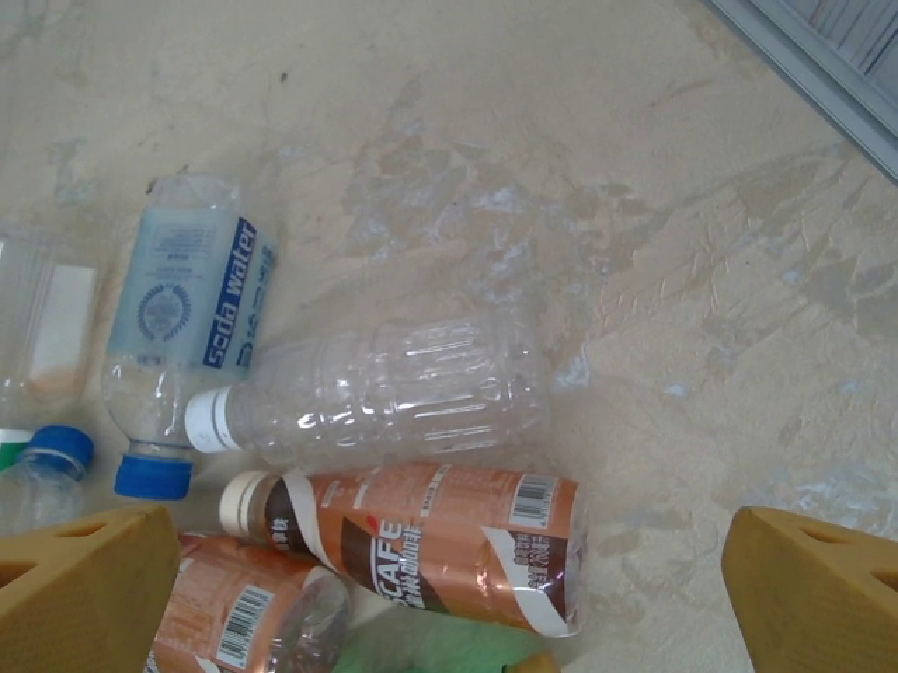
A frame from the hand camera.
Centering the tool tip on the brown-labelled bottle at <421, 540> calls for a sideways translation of 1.1 cm left.
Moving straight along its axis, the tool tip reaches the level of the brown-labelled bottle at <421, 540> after 7.9 cm.
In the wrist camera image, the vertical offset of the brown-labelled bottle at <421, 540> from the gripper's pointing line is 8.8 cm down.
